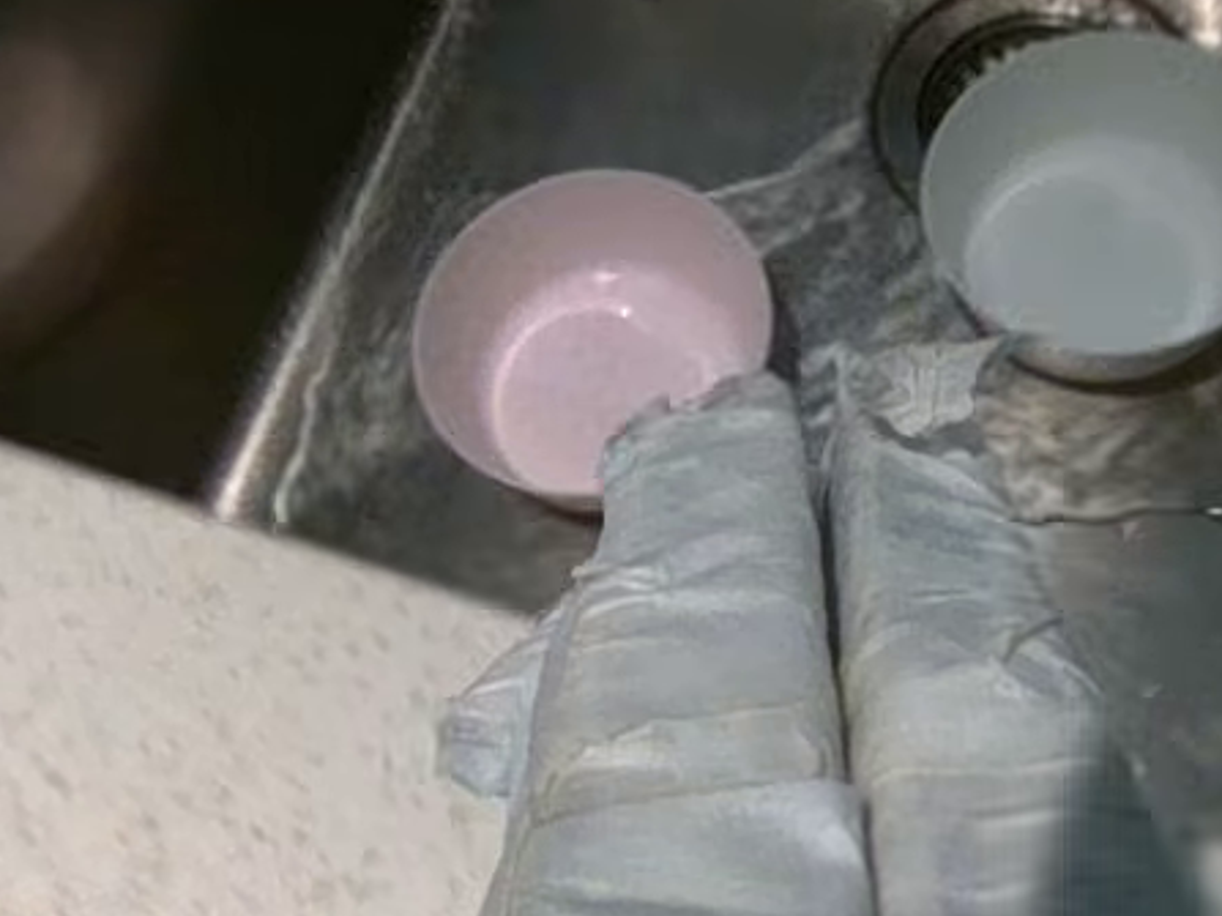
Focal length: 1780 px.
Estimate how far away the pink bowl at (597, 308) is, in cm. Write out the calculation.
Actual size ≈ 12.4 cm
Opposite edges: (444, 439), (719, 205)
Apparent size = √((719 - 444)² + (439 - 205)²) = 361 px
Depth = focal length · actual size / apparent size = 1780 · 12.4 / 361 = 61.1 cm
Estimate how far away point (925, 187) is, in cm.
59.4
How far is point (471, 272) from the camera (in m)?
0.619
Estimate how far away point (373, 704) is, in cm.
35.1
